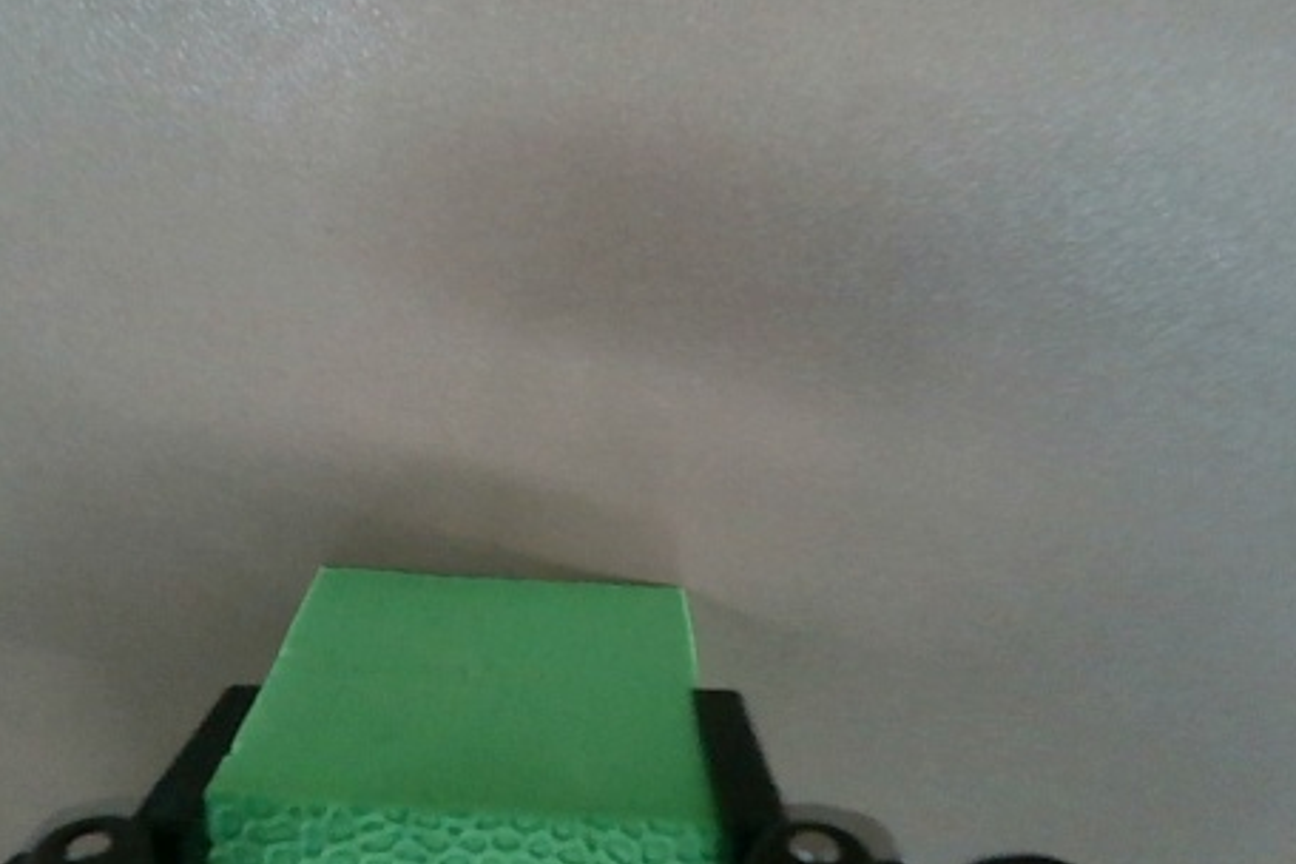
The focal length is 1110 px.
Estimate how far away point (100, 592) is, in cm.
18.4
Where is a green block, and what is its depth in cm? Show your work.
Position in the image: (461, 794)
Edges: (208, 802), (711, 802)
Size in pixels = 711 - 208 = 503 px
Real size ≈ 5.7 cm
Distance from the camera = focal length * real size / size in pixels = 1110 * 5.7 / 503 = 12.6 cm
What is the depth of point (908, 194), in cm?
16.5
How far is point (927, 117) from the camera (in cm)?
16.2
